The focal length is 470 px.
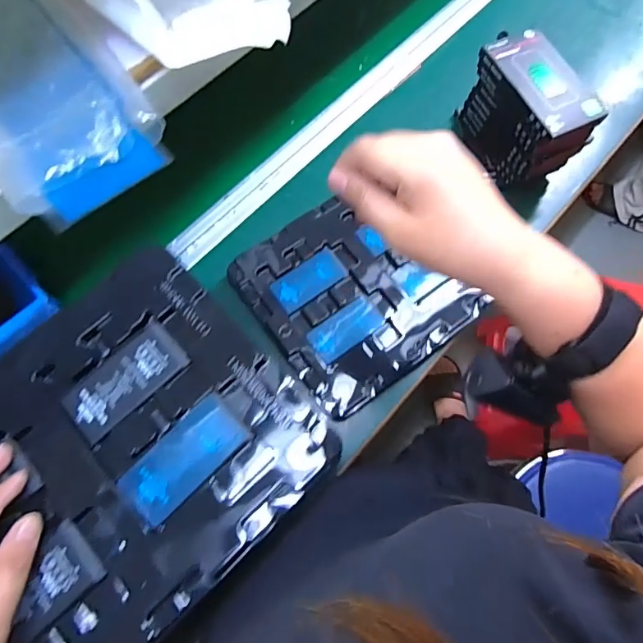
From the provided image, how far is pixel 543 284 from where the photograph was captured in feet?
0.823

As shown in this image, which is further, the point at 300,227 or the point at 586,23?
the point at 586,23

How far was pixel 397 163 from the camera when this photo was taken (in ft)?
0.797

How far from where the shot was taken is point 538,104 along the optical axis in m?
0.463

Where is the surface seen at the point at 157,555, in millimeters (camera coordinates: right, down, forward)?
(-104, 150, 319)

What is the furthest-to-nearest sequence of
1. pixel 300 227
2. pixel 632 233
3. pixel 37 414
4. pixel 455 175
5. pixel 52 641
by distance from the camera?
1. pixel 632 233
2. pixel 300 227
3. pixel 37 414
4. pixel 52 641
5. pixel 455 175

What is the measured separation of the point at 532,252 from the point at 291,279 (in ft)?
1.091

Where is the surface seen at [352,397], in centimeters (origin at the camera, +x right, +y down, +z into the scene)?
(3.6, 8.0, 50.7)

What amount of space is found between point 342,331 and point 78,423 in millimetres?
274

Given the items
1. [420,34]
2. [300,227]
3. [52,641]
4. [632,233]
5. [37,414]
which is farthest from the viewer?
[632,233]

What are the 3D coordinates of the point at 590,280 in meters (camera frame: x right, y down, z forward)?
(0.155, -0.024, 0.257)

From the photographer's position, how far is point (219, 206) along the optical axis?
2.035 feet

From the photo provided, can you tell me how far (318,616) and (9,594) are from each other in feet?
0.646

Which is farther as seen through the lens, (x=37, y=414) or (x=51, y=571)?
(x=37, y=414)

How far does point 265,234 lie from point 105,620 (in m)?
0.396

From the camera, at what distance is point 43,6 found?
1.312 feet

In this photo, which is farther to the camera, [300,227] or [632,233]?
[632,233]

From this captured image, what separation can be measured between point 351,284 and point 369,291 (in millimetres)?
23

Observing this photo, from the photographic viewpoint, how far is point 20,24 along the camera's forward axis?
39.2cm

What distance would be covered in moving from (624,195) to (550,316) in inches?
56.54

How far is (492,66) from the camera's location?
0.489 meters

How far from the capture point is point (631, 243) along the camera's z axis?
143.2 cm

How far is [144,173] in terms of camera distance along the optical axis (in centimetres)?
36.7
